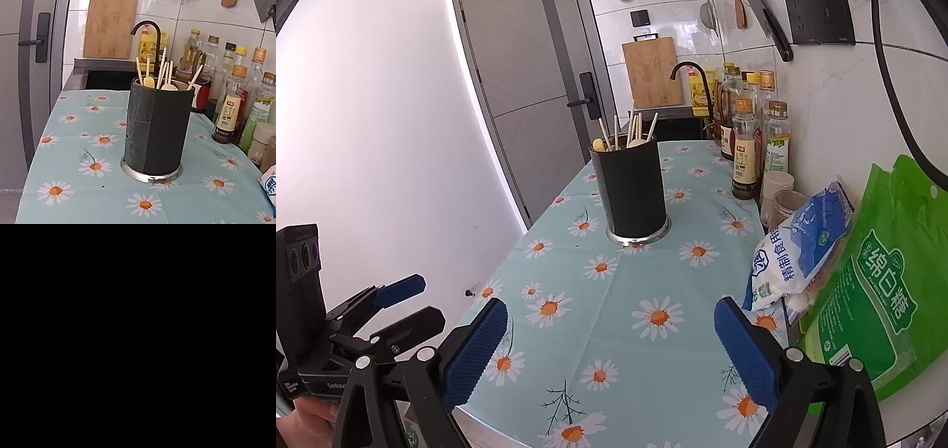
Prompt: What's the z-distance of the point at <27, 212> from the camera?
Response: About 317 mm.

Prompt: What's the z-distance of the black utensil holder seen at <156, 135> from the camera?
Response: About 394 mm.

Prompt: What's the z-distance of the point at <9, 186> from the camera?
Response: About 1543 mm.

